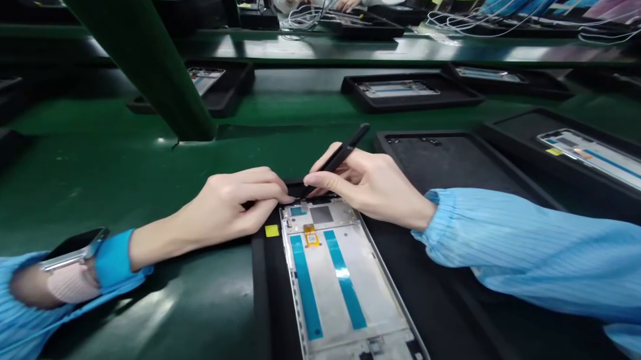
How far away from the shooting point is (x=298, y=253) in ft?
0.59

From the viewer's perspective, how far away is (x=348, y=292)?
0.547ft

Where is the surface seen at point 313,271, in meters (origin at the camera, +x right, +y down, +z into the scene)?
(-0.006, 0.094, 0.173)

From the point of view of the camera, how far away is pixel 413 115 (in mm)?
357

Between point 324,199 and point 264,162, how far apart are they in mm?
105

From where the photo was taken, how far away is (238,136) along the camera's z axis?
0.913 ft

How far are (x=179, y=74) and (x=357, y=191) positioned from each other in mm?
235

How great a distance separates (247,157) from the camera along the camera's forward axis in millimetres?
260

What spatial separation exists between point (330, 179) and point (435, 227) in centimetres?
9.0

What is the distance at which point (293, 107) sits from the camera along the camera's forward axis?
36.3cm

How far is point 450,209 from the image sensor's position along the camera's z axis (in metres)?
0.17

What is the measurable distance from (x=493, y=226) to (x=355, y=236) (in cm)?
9.9

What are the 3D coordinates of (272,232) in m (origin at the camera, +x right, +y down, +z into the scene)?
(-0.044, 0.061, 0.189)

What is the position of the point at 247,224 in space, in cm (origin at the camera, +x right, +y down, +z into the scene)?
(-5.6, 4.4, 15.9)

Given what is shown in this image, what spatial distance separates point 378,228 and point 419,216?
4.5 cm

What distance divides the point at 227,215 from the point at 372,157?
4.89 inches

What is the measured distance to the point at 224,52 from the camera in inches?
29.10

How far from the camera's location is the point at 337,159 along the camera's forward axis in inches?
6.61
